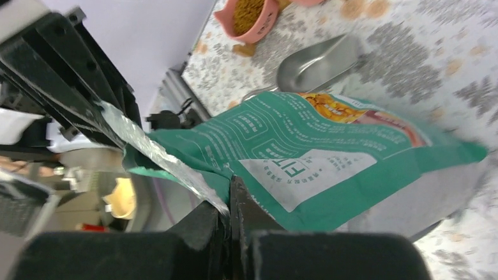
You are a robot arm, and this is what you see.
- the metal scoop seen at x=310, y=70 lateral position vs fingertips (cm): 14.0 right
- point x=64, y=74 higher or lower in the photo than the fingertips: higher
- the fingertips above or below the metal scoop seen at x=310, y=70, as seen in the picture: below
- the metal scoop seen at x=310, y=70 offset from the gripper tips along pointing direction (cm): 33.2
